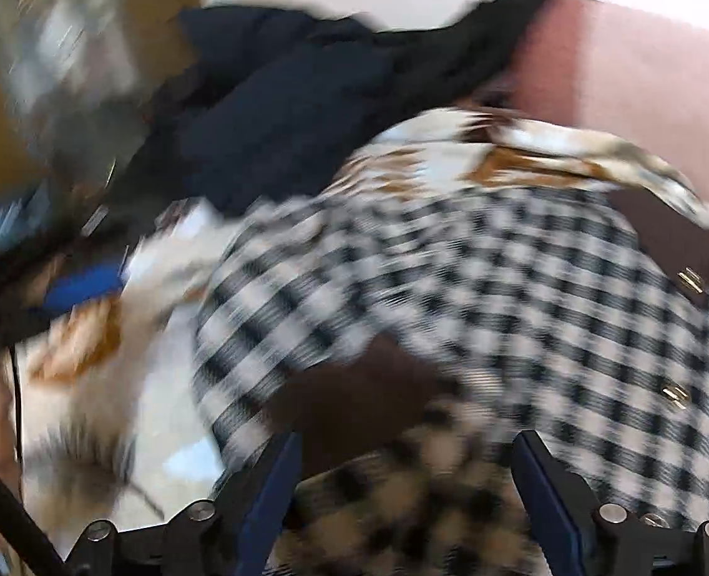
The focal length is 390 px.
How far does pixel (81, 232) lie from the point of view of this shot? In millimeters, please. Return JSON. -> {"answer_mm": 137}
I need to know: is pixel (413, 143) over 500 mm from the camera? Return JSON. -> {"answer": false}
What's the z-distance of pixel (451, 480) from the camera? In millimeters, please. Return JSON. -> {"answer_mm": 156}
What's the depth to pixel (331, 455)? In millimeters, please. Return JSON. -> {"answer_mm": 173}
Estimate depth: pixel (195, 281). In millimeters, please. Return JSON. -> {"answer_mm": 316}
Less than 380 mm between the lens and pixel (675, 305)? Return JSON. -> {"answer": true}
what is distance between pixel (331, 455) and pixel (675, 305)
In millimeters, please. Return JSON. -> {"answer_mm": 248}
Please estimate how far pixel (195, 281) lies from pixel (413, 143). In millimeters, please. Return JSON. -> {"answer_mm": 269}
